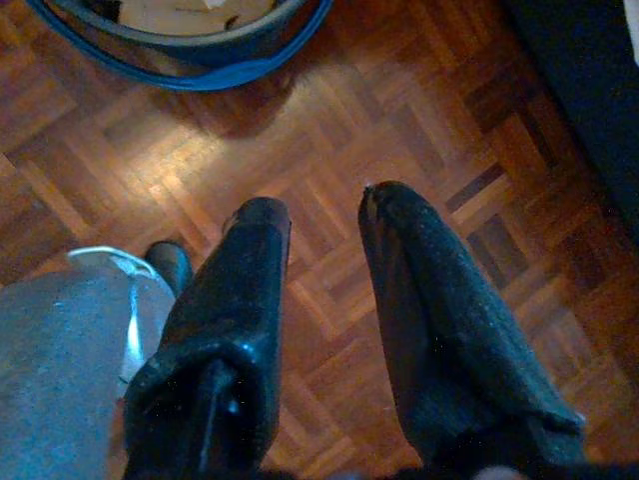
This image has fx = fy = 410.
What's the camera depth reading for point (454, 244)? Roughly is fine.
7 cm or so.

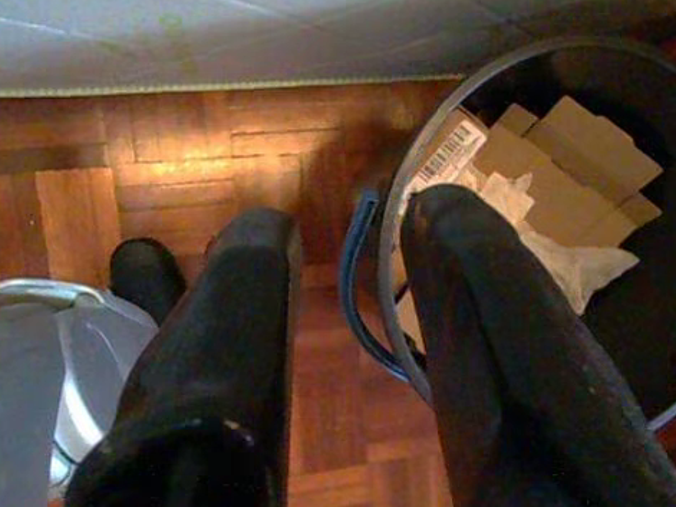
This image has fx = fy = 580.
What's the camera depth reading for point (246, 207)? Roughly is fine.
64 cm or so.

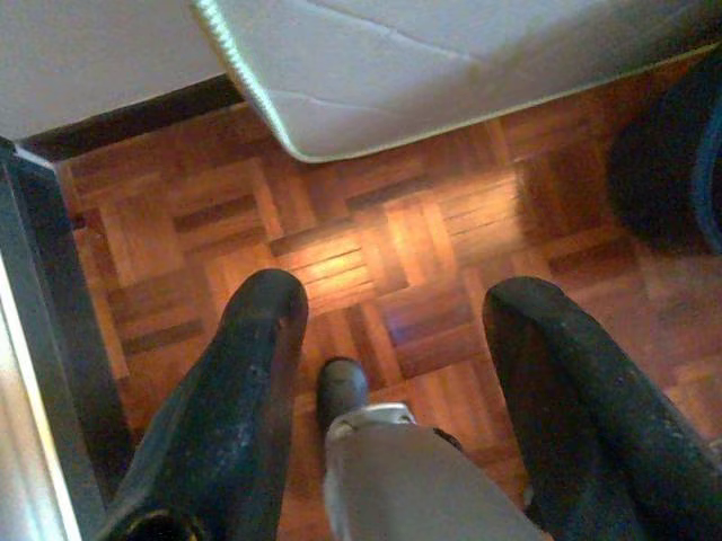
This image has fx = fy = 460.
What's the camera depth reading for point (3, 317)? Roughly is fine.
54 cm or so.

